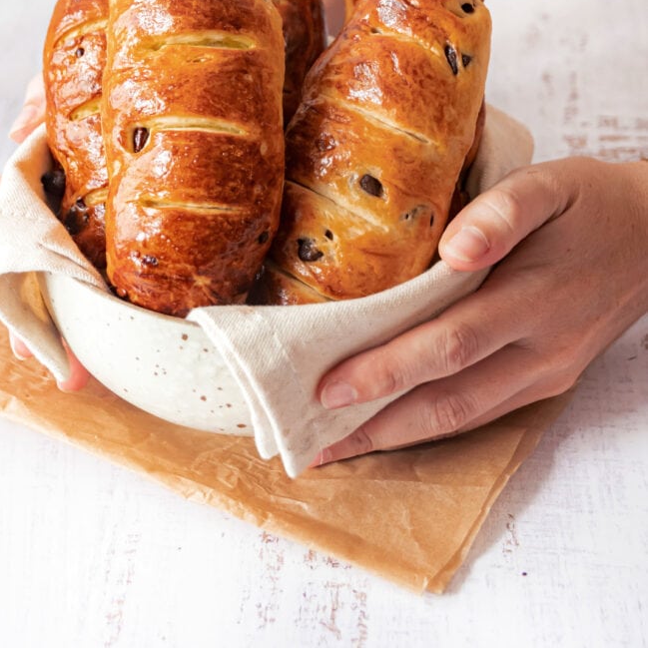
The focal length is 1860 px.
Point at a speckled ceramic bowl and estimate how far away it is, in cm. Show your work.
Position in the image: (149, 357)
Endpoints: (42, 286), (252, 429)
Apparent span = √((252 − 42)² + (429 − 286)²) = 254 px
True span ≈ 9.7 cm
Depth = focal length × true span / apparent span = 1860 × 9.7 / 254 = 71.0 cm
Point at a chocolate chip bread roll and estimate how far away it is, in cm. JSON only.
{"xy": [190, 120], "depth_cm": 68.1}
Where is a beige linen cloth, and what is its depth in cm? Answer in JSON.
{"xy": [238, 333], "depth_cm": 67.0}
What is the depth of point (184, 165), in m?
0.674
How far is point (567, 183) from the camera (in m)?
0.762
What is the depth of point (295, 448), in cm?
70.0
